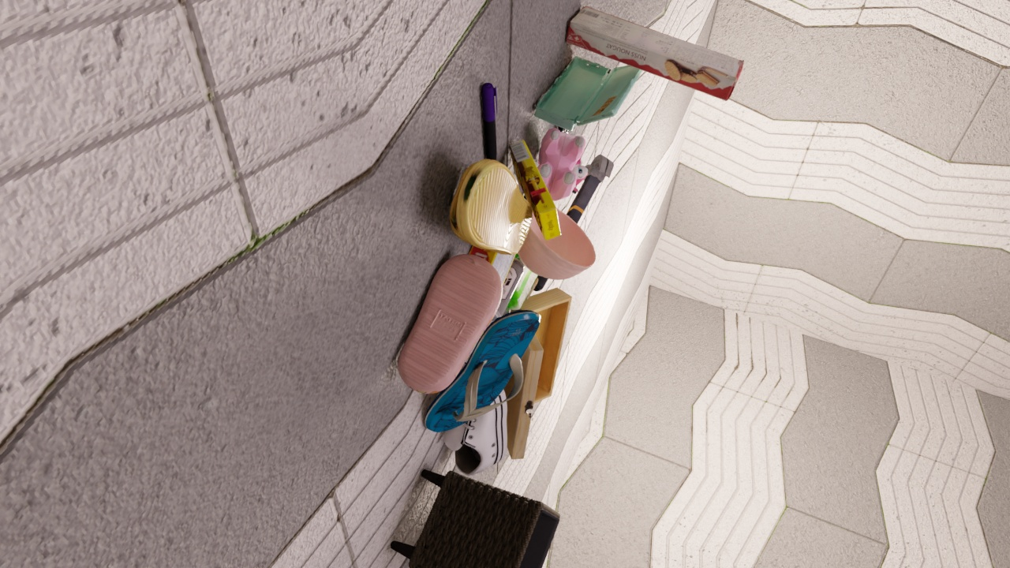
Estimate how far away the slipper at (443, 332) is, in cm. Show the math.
Edge pixels: (480, 256), (419, 392)
Physical size across the view: about 19.6 cm
Size in pixels = sqrt((480 - 419)^2 + (392 - 256)^2) = 149 px
Focal length: about 720 px
Distance = focal length * physical size / size in pixels = 720 * 19.6 / 149 = 94.7 cm
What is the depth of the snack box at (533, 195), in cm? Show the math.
Edge pixels: (513, 141), (556, 237)
Physical size across the view: about 15.1 cm
Size in pixels = sqrt((556 - 513)^2 + (237 - 141)^2) = 105 px
Distance = focal length * physical size / size in pixels = 720 * 15.1 / 105 = 103.5 cm
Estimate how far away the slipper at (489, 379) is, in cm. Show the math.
Edge pixels: (531, 310), (440, 432)
Physical size across the view: about 21.8 cm
Size in pixels = sqrt((531 - 440)^2 + (432 - 310)^2) = 152 px
Distance = focal length * physical size / size in pixels = 720 * 21.8 / 152 = 103.3 cm
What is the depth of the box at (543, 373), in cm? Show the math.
Edge pixels: (549, 290), (514, 458)
Physical size across the view: about 32.9 cm
Size in pixels = sqrt((549 - 514)^2 + (458 - 290)^2) = 172 px
Distance = focal length * physical size / size in pixels = 720 * 32.9 / 172 = 137.7 cm
